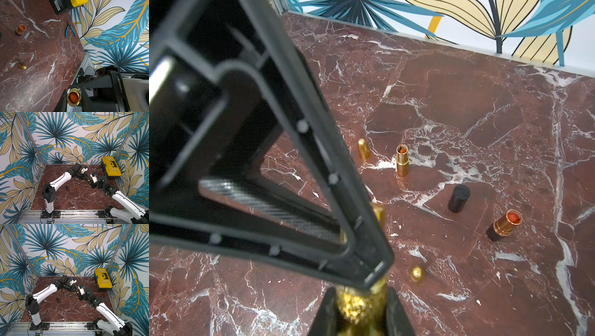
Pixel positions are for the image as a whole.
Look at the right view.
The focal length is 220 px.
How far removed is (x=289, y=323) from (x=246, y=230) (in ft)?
0.968

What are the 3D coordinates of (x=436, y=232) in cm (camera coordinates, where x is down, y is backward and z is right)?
(8.5, -31.8, 9.0)

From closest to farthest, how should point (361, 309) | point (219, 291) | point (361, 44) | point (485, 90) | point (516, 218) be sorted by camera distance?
point (361, 309), point (516, 218), point (219, 291), point (485, 90), point (361, 44)

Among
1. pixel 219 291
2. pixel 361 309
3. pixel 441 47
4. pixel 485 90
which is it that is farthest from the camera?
pixel 441 47

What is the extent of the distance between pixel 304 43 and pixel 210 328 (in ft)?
1.976

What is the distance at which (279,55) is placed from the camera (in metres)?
0.048

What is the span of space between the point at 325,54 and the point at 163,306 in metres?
0.557

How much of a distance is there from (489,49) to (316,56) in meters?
0.397

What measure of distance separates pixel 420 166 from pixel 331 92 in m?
0.253

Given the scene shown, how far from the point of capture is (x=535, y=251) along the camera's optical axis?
0.292 metres

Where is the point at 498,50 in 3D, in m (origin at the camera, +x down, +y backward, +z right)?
(-0.233, -0.494, 0.266)

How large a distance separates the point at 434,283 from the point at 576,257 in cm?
17.2

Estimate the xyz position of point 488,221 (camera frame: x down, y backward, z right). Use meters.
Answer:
(0.069, -0.317, 0.160)

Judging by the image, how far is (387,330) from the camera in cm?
7.3

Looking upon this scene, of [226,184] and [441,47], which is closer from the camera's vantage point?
[226,184]

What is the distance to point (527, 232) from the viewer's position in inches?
11.98

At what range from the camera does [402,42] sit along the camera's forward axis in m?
0.533

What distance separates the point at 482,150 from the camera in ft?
1.214

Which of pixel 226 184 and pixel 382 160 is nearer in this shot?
pixel 226 184

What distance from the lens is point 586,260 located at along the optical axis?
11.11 inches

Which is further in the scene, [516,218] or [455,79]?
[455,79]

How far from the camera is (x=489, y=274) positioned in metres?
0.286

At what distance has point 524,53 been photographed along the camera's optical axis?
1.557 ft
